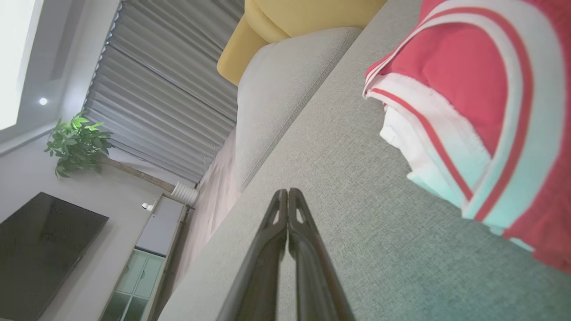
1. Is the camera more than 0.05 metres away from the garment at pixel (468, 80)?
Yes.
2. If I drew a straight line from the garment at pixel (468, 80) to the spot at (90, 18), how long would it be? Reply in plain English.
roughly 4.08 metres
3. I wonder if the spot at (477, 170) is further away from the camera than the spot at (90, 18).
No.
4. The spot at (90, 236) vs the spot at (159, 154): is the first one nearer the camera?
Yes.
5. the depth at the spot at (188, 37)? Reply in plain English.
That's 3.00 metres.
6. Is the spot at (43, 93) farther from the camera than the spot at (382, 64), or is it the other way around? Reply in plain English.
The more distant is the spot at (43, 93).
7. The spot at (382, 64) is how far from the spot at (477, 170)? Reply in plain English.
My estimate is 0.13 metres.
